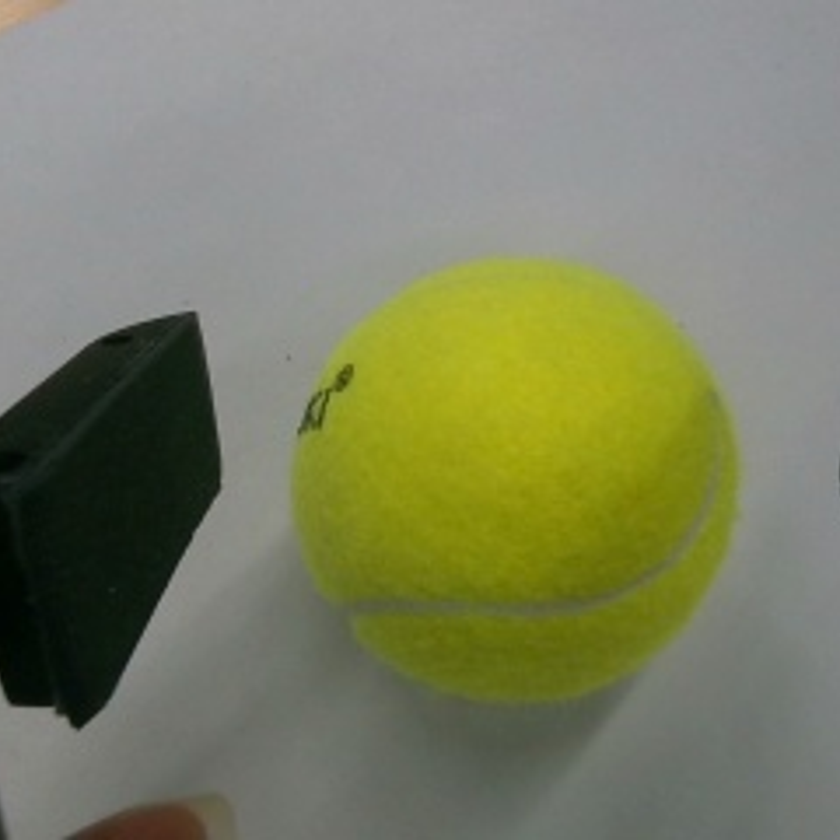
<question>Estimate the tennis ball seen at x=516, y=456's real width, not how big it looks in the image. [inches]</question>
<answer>2.4 in</answer>
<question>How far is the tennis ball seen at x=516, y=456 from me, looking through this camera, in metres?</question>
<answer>0.087 m</answer>
